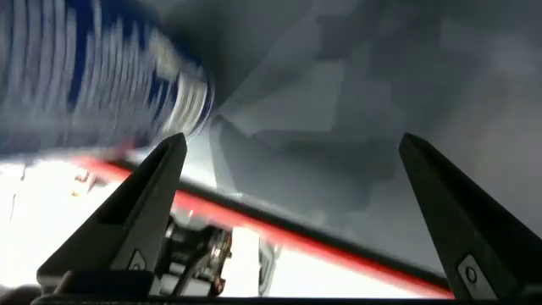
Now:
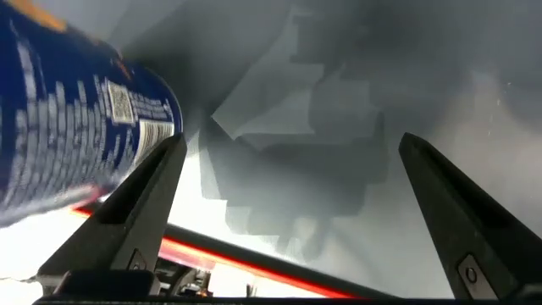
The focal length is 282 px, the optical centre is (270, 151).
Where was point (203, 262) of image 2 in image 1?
[230, 220]
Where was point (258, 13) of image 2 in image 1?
out of view
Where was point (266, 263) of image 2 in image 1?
[289, 225]
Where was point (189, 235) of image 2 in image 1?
[216, 195]
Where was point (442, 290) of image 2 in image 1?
hidden
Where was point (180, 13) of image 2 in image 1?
out of view
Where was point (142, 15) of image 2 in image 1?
out of view
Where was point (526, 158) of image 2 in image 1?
out of view
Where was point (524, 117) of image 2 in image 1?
out of view
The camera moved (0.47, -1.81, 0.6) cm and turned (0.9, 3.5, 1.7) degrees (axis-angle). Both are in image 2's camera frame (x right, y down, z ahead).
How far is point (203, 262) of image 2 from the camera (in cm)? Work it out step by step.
In image 1: (230, 220)
Lens distortion: small
With the camera's turn undone = (230, 220) rotated by (-0.9, -3.5, -1.7) degrees = (214, 227)
Disparity in y = 227 − 262 = -35 px
Pixels from centre = 227 − 151 = 76 px
Depth = (focal length × move down − pixels from centre × move ahead) / disparity = (282 × (-1.81) − 76 × 0.6) / (-35) = (-510.42 − 45.6) / (-35) = -556.02 / (-35) = 15.9 cm
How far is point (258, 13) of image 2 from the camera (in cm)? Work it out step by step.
In image 1: out of view, so can't triangulate
Estimated depth ≈ 15.9 cm
